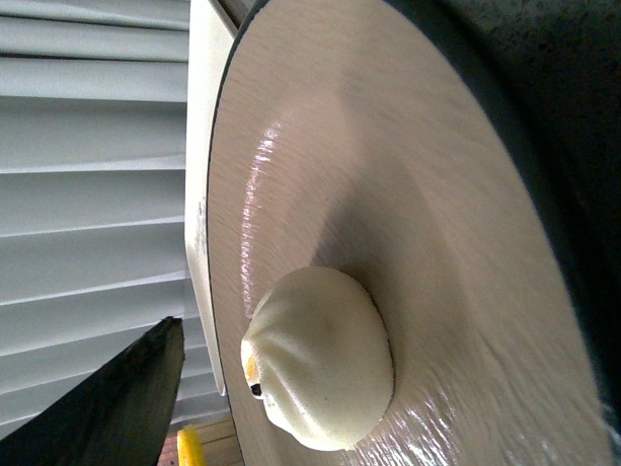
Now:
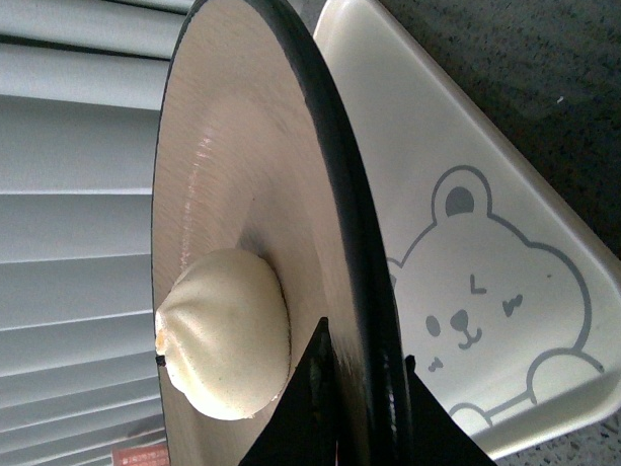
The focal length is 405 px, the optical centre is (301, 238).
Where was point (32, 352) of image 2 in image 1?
[33, 328]
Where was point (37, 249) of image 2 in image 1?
[27, 222]
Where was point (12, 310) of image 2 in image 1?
[12, 284]
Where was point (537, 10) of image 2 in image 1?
out of view
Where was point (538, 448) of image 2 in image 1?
hidden
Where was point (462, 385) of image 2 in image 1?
hidden
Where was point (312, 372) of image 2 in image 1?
on the gripper
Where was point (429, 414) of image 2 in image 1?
on the gripper
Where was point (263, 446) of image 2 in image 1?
on the gripper
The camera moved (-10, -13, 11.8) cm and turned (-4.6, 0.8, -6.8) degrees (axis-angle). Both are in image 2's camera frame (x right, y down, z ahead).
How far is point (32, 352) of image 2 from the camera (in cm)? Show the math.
Same point in image 1: (33, 328)
Lens distortion: small
Without the rotation = (33, 328) rotated by (4.6, -0.8, 6.8) degrees = (21, 263)
Disparity in y = 263 − 352 = -89 px
Pixels from centre = 263 − 238 = 25 px
Depth = (focal length × move down − pixels from centre × move ahead) ÷ disparity = (405 × (-13) − 25 × 11.8) ÷ (-89) = (-5265 − 295) ÷ (-89) = -5560 ÷ (-89) = 62.5 cm
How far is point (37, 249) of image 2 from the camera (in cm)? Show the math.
Same point in image 1: (27, 222)
Lens distortion: small
Without the rotation = (27, 222) rotated by (4.6, -0.8, 6.8) degrees = (22, 156)
Disparity in y = 156 − 249 = -93 px
Pixels from centre = 156 − 238 = -82 px
Depth = (focal length × move down − pixels from centre × move ahead) ÷ disparity = (405 × (-13) − (-82) × 11.8) ÷ (-93) = (-5265 − (-967.6)) ÷ (-93) = -4297.4 ÷ (-93) = 46.2 cm
